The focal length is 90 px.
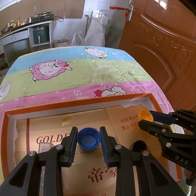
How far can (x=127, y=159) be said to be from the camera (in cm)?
5.5

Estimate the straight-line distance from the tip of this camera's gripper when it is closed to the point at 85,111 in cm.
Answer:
4.4

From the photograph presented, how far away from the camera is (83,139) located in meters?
0.104

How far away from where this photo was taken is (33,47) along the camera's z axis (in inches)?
40.43

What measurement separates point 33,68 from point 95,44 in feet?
3.628

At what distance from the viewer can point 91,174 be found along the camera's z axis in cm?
9.6

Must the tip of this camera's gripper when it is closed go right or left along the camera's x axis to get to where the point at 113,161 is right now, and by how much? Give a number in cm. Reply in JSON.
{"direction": "right", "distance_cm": 2.5}

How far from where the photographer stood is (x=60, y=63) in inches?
10.01

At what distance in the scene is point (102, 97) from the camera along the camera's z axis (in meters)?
0.152

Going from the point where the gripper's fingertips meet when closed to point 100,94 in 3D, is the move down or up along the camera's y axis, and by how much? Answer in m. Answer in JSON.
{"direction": "up", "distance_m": 0.052}

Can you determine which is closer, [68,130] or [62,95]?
[68,130]

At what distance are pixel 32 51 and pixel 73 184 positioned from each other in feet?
5.408

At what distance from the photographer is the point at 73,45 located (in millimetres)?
927

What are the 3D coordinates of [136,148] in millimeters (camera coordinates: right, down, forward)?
(62, 78, 121)

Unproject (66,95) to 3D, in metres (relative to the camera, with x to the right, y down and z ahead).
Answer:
(-0.063, -0.005, 0.181)

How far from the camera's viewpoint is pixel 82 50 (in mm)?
337

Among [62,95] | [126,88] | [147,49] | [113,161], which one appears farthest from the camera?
[147,49]

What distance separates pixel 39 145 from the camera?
0.094 meters

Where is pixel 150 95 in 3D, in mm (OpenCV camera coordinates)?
(122, -7, 192)

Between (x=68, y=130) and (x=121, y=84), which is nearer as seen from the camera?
(x=68, y=130)

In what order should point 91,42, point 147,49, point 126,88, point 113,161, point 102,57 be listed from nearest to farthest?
point 113,161 < point 126,88 < point 102,57 < point 147,49 < point 91,42

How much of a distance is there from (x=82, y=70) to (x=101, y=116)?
14.4cm

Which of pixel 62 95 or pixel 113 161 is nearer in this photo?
pixel 113 161

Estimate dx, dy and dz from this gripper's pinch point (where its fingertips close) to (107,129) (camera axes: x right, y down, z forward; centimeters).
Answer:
(3.0, 0.7, 2.2)

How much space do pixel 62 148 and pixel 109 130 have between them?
0.316ft

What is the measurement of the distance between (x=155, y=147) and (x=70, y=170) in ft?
0.515

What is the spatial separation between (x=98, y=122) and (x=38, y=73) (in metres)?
0.209
